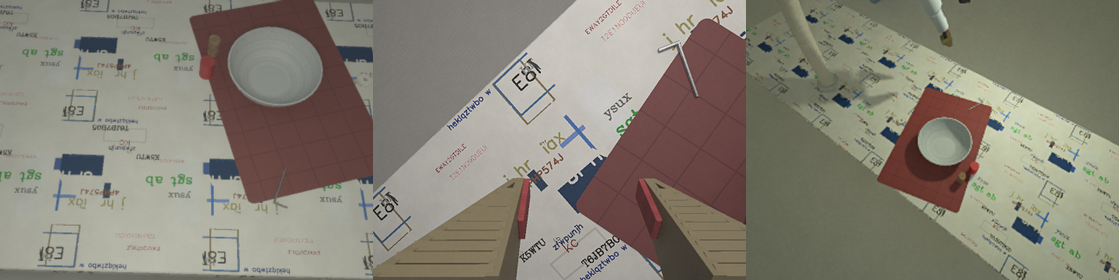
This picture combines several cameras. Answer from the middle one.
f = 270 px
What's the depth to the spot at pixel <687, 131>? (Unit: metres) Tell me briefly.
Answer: From the lens, the spot at pixel <687, 131> is about 0.322 metres away.
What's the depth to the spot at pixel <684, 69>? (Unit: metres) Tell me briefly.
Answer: From the lens, the spot at pixel <684, 69> is about 0.318 metres away.
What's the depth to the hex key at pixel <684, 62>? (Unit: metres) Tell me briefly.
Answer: From the lens, the hex key at pixel <684, 62> is about 0.314 metres away.
